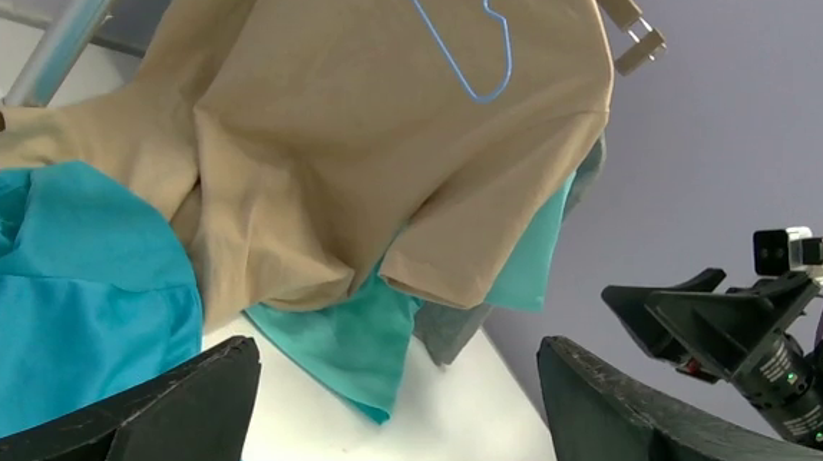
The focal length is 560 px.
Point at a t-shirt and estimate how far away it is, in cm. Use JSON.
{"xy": [294, 122], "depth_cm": 56.5}
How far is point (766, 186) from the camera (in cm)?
72.0
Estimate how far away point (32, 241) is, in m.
0.352
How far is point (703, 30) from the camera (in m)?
0.738
